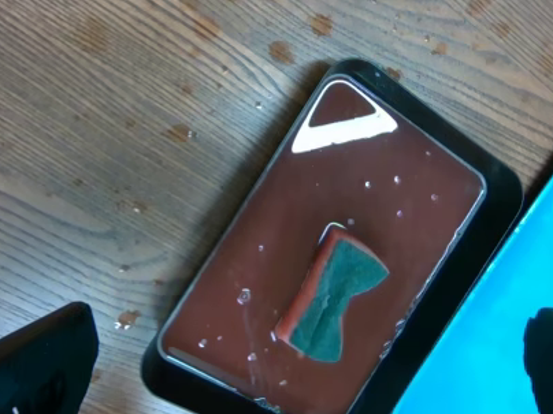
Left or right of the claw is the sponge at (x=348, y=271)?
right
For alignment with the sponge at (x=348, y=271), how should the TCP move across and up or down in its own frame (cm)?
2.8 right, 15.1 down
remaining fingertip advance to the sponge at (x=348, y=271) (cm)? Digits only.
20.6
